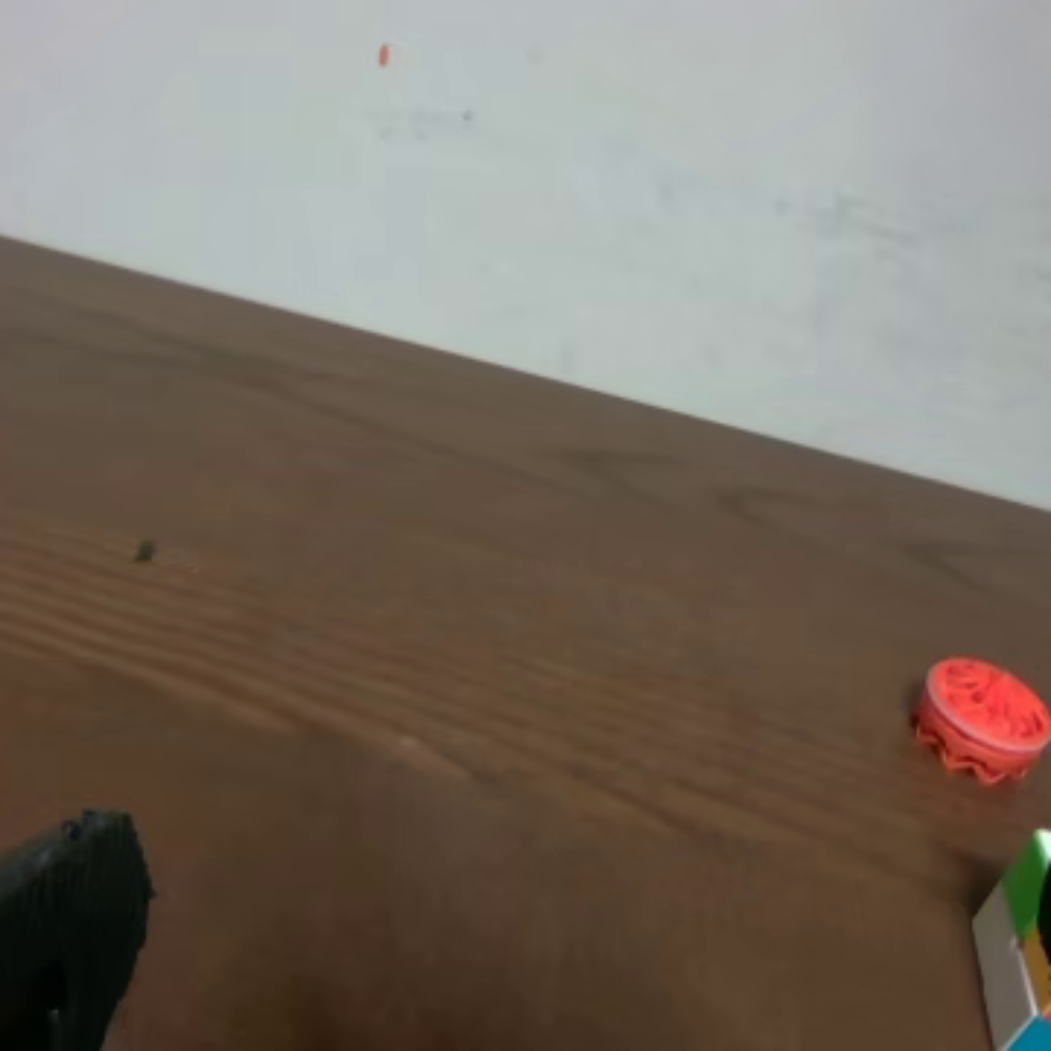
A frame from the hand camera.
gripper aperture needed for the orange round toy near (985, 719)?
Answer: 49mm
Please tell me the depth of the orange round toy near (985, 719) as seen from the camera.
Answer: 375mm
